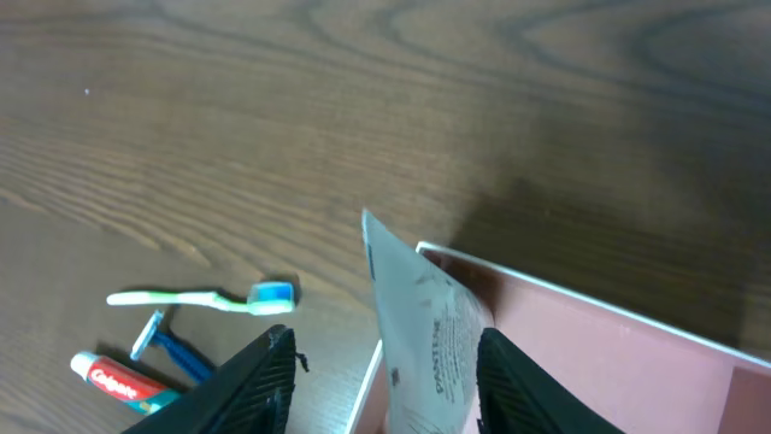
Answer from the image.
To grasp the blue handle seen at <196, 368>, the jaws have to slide left.
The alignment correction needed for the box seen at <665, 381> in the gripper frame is 17 cm right and 12 cm down.
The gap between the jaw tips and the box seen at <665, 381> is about 24 cm.
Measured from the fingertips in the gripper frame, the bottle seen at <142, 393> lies 20 cm left, 19 cm down and 15 cm forward.
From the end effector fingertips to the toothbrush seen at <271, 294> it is 24 cm.
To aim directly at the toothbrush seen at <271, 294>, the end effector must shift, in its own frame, down.
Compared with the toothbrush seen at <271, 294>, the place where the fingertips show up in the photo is lower.
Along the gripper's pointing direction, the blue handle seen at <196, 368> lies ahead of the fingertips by 17 cm.
